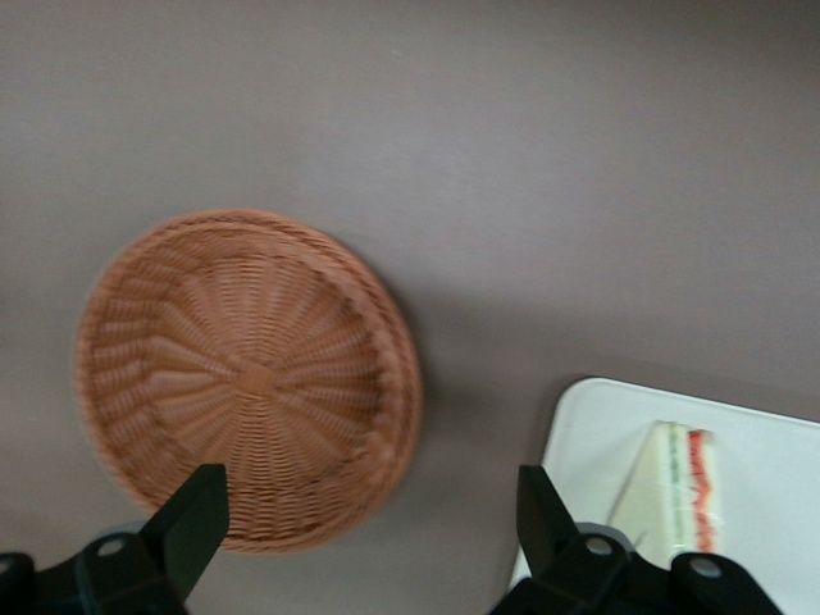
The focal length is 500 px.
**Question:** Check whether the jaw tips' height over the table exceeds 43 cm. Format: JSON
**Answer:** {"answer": false}

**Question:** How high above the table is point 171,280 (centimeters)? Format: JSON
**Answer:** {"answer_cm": 2.2}

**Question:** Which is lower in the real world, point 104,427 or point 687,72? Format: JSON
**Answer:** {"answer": "point 687,72"}

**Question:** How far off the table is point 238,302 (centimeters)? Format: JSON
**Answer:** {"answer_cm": 1.6}

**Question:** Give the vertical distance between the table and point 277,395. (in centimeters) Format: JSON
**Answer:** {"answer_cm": 1.7}

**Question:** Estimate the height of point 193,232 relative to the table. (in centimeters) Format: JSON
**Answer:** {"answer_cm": 5.0}

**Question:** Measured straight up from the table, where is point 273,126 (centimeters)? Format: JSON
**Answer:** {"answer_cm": 0.0}

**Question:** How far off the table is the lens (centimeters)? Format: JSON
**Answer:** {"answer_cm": 43.2}

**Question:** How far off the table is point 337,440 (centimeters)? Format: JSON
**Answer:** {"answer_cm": 1.6}

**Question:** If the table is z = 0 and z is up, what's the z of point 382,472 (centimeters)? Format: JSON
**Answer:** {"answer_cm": 5.1}

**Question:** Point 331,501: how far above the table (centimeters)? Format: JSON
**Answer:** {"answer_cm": 3.5}

